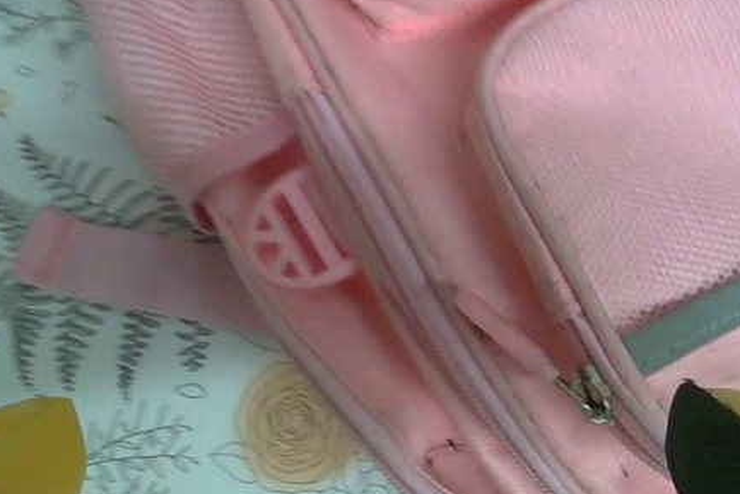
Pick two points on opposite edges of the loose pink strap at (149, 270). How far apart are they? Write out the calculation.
Physical size ≈ 2.6 cm
Endpoints: (141, 309), (158, 234)
Size in pixels = √((158 − 141)² + (309 − 234)²) = 77 px
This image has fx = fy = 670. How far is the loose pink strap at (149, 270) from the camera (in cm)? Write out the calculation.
Distance = focal length × physical size / size in pixels = 670 × 2.6 / 77 = 22.6 cm
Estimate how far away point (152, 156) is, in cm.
19.2
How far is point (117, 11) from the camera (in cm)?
19.9
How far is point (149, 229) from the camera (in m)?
0.233
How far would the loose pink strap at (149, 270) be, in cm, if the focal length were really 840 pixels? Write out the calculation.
Distance = focal length × physical size / size in pixels = 840 × 2.6 / 77 = 28.4 cm
